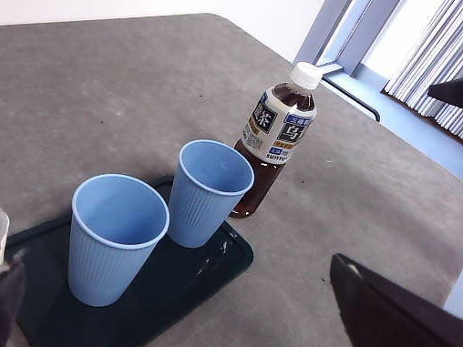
If the gripper's fingertips can go 40 centimeters, is the tray at (x=78, y=341) close enough to reach in a straight line? Answer: Yes
in this photo, which way does the bottle at (x=283, y=114) have to slide to end up at the tray at (x=78, y=341): right or left? Answer: Left
With a forward move of 20 centimeters, do the fingertips end up beyond where they'd be level with the bottle at (x=283, y=114)? Answer: No
